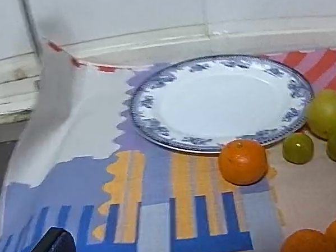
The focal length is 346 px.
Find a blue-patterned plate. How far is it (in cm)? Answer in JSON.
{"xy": [152, 111], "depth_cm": 39.7}
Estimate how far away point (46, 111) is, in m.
0.38
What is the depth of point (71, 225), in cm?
26.8
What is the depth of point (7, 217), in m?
0.31
